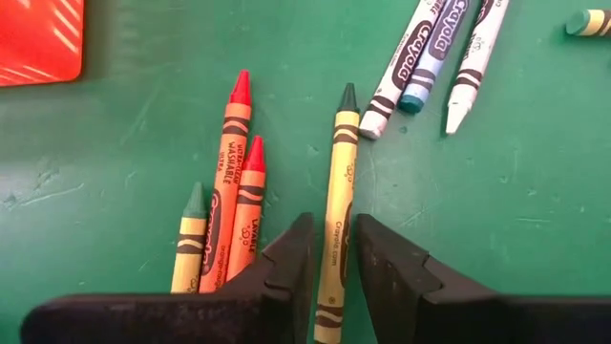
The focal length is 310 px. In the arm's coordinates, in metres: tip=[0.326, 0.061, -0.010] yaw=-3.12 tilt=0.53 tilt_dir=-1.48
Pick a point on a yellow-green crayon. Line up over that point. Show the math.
Yellow-green crayon: at (336, 202)
Going straight down, the gripper lands at: (336, 228)
Offset right in the image ~ -0.001 m
Offset up in the image ~ 0.009 m
Image right, in the arm's axes = (cos(yaw), sin(yaw)) = (cos(-3.12), sin(-3.12)) = (-1.000, -0.022)
Image up, in the arm's axes = (-sin(yaw), cos(yaw)) = (0.022, -1.000)
Move = offset right * image right + offset up * image up = -0.001 * (-1.000, -0.022) + 0.009 * (0.022, -1.000) = (0.001, -0.009) m
New position = tip + move = (0.326, 0.061) + (0.001, -0.009) = (0.327, 0.052) m
Length of the move = sqrt(0.001**2 + (-0.009)**2) = 0.009 m
Lined up to begin with (within 0.02 m)? 0.009 < 0.02, so yes
